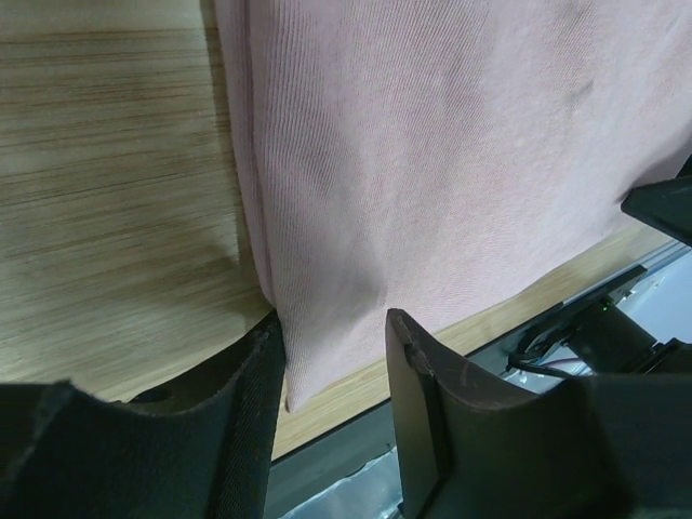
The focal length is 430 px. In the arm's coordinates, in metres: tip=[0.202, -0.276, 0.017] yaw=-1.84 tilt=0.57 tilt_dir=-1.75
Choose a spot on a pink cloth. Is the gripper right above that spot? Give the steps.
Pink cloth: pixel (436, 150)
Where the gripper would land: (337, 313)
Offset right in the image: about 0.034 m
Offset up in the image: about 0.055 m
Image right, in the arm's axes = (cos(yaw), sin(yaw)) = (cos(-1.84), sin(-1.84)) = (-0.266, -0.964)
Image up, in the arm's axes = (-sin(yaw), cos(yaw)) = (0.964, -0.266)
Move = offset right * image right + offset up * image up = 0.034 * (-0.266, -0.964) + 0.055 * (0.964, -0.266) = (0.044, -0.047) m
Goal = tip + move = (0.202, -0.276) + (0.044, -0.047) = (0.246, -0.323) m
Distance to move = sqrt(0.044^2 + (-0.047)^2) = 0.064 m
Lined up (within 0.02 m)? 0.064 >= 0.02, so no
